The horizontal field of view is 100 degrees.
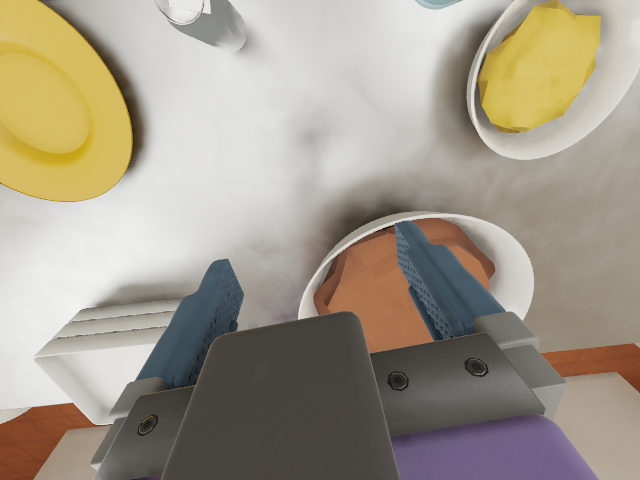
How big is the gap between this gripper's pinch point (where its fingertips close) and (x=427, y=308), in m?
0.066

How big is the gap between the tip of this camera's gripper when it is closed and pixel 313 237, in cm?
23.0

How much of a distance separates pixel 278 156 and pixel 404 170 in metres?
0.160

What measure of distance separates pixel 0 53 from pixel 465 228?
53.0 cm

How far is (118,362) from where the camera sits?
0.401 metres

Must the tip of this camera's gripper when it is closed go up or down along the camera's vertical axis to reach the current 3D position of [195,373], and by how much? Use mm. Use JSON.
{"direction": "down", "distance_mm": 38}

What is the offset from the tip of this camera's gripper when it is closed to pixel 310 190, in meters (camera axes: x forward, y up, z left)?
(0.195, 0.076, 0.009)

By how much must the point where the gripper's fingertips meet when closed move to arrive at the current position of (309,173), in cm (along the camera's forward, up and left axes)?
(18.4, 9.6, 1.0)

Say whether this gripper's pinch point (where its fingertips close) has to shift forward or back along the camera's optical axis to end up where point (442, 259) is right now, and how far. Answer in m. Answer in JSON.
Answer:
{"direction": "back", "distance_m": 0.047}

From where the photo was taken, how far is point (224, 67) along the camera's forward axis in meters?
0.282

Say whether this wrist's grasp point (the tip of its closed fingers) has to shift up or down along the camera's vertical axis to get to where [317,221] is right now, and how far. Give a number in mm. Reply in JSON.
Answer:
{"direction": "up", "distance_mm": 38}

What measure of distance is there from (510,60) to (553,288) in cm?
38.5

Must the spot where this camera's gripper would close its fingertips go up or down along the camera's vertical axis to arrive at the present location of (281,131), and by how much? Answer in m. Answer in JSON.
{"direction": "up", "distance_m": 0.138}

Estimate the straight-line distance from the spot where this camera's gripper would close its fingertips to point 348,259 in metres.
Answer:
0.184

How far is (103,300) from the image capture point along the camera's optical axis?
0.424 meters

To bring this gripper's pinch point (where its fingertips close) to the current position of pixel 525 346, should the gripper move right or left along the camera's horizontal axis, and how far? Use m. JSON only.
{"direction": "right", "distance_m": 0.059}

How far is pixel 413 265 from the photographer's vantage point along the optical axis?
0.116m

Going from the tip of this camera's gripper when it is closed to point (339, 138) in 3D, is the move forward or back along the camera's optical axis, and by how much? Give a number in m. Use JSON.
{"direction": "forward", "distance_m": 0.165}

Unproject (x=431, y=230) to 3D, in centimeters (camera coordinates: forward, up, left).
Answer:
(33.2, 1.2, -13.6)

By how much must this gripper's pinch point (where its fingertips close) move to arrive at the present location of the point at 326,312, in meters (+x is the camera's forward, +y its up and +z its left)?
(0.232, -0.092, -0.012)
